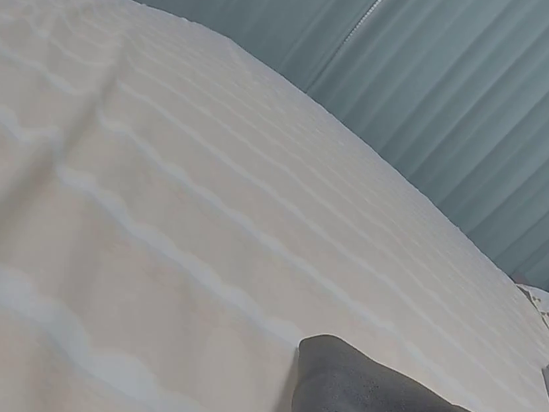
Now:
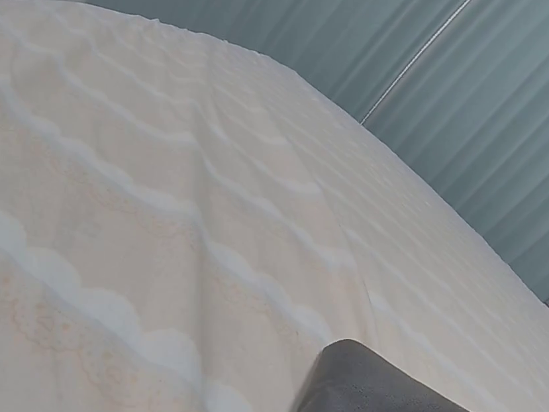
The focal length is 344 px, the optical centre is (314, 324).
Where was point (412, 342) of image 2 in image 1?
[145, 157]
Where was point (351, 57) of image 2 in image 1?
[298, 27]
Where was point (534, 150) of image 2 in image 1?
[488, 114]
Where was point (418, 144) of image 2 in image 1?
[367, 111]
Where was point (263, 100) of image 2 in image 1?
[141, 30]
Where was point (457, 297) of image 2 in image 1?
[304, 181]
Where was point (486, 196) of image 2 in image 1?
[439, 163]
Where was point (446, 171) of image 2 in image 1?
[396, 138]
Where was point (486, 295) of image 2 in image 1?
[377, 209]
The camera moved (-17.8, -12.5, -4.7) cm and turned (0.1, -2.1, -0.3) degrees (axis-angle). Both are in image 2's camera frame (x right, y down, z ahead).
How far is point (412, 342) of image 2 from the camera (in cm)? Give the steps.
In image 1: (145, 157)
Lens distortion: too large to triangulate
Estimated depth ≈ 25.2 cm
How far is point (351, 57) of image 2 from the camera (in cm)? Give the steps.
In image 1: (298, 27)
Lens distortion: too large to triangulate
Estimated depth ≈ 122.9 cm
